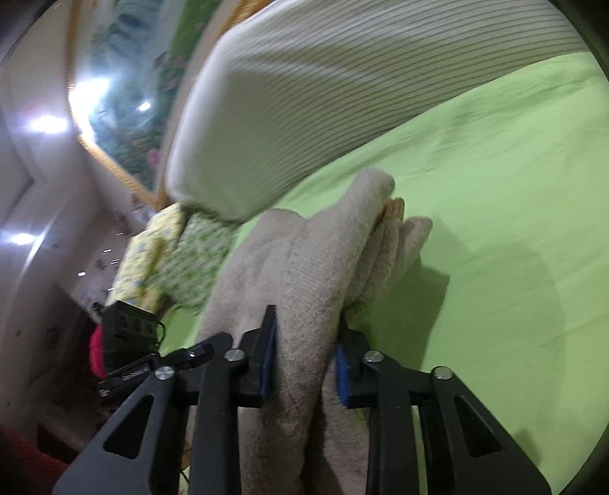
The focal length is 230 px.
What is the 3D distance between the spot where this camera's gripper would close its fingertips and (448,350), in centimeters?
12.7

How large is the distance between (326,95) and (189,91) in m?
0.59

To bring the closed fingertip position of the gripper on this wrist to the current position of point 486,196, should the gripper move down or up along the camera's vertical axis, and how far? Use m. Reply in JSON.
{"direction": "up", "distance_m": 0.090}

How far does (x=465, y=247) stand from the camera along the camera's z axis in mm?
182

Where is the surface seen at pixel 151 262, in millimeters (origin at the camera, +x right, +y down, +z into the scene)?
(-519, 46, 709)

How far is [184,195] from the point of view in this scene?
2.341 feet

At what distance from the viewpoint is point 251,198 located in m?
0.62

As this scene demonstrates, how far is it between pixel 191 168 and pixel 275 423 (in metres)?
0.66

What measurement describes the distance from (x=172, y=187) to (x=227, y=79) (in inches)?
19.65

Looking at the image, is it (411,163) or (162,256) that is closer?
(411,163)

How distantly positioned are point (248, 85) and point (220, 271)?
1.838ft

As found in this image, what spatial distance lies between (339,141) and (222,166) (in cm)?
30.4

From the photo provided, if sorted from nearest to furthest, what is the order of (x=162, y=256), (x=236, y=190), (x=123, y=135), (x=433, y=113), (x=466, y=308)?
1. (x=466, y=308)
2. (x=433, y=113)
3. (x=236, y=190)
4. (x=162, y=256)
5. (x=123, y=135)

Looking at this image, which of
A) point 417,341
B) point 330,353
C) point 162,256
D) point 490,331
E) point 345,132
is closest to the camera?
point 330,353

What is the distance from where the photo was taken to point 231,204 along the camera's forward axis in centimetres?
67.7

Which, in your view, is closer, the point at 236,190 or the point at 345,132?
the point at 345,132

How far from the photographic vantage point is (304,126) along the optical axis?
0.38 m

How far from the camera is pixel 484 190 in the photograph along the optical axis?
18.2 centimetres

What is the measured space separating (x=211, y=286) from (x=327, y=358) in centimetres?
72.2

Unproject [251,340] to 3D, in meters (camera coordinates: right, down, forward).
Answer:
(-0.019, 0.037, 0.088)

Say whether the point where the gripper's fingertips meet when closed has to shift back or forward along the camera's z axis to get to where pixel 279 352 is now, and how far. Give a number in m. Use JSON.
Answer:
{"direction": "back", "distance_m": 0.040}

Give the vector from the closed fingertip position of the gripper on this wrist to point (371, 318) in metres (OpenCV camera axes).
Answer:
(0.075, 0.036, 0.104)

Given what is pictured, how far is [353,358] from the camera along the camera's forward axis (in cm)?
7.8

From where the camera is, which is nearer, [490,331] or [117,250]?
[490,331]

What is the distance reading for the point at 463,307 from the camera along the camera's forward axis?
0.514 feet

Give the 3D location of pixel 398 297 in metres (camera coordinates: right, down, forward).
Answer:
(0.100, 0.048, 0.221)

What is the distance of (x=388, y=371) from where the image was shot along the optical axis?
67mm
